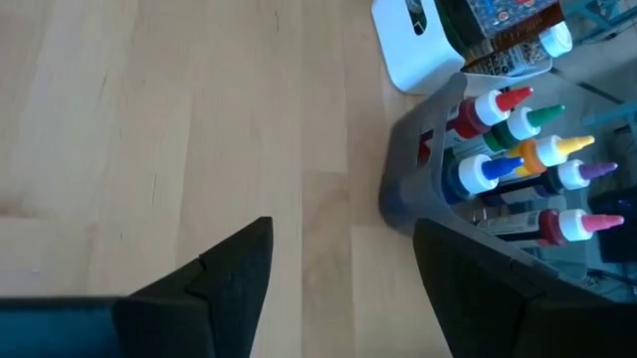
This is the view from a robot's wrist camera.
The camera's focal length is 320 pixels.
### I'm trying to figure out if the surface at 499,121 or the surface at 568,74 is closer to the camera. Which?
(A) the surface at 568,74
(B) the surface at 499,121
B

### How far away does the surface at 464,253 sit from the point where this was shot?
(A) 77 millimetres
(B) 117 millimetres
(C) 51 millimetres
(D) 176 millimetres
A

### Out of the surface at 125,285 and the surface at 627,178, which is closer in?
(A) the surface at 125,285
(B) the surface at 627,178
A

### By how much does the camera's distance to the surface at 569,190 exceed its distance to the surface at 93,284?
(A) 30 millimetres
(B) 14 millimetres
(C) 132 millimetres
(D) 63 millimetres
C

